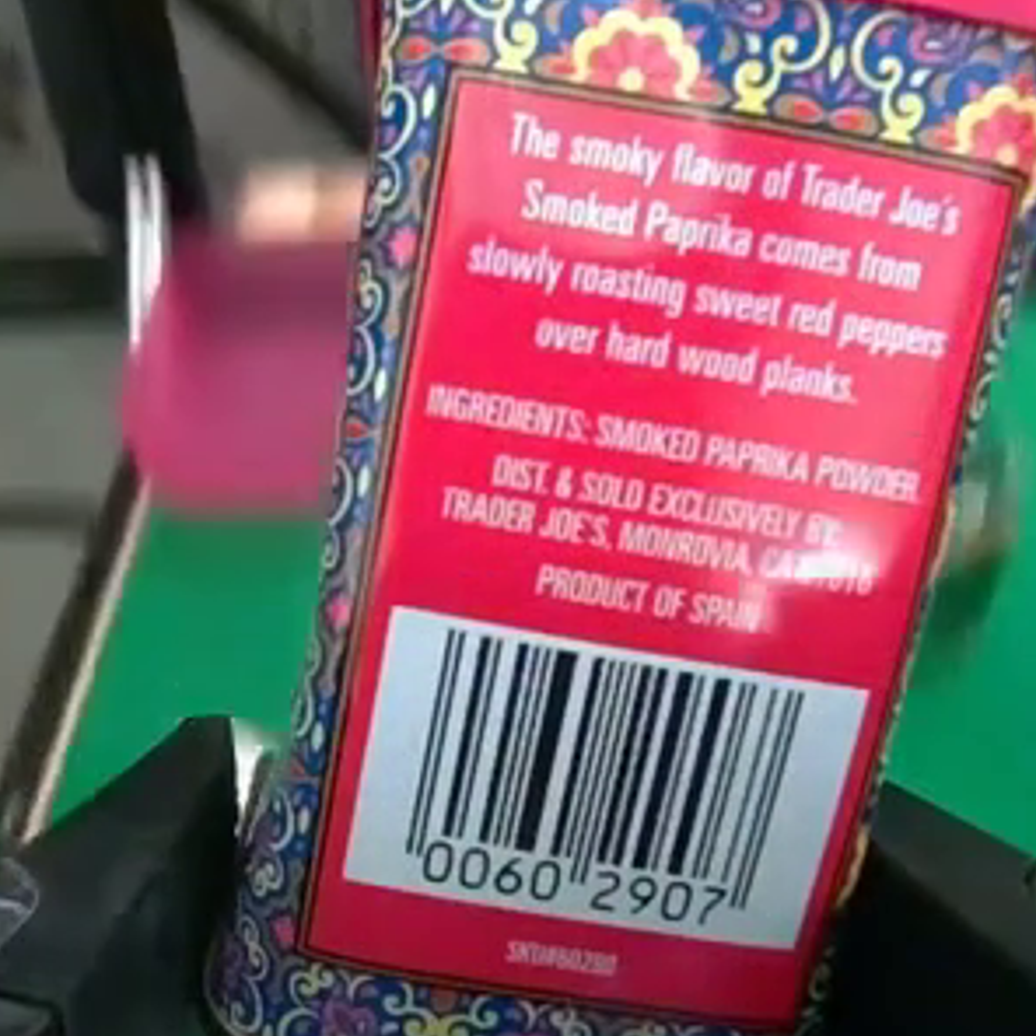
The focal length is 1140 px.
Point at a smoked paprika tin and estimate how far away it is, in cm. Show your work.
Position in the image: (719, 155)
Opposite edges: (333, 468), (930, 570)
Size in pixels = √((930 - 333)² + (570 - 468)²) = 606 px
Physical size ≈ 3.7 cm
Depth = focal length · physical size / size in pixels = 1140 · 3.7 / 606 = 7.0 cm
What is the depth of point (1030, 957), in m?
0.064
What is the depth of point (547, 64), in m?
0.064
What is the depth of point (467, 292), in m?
0.066
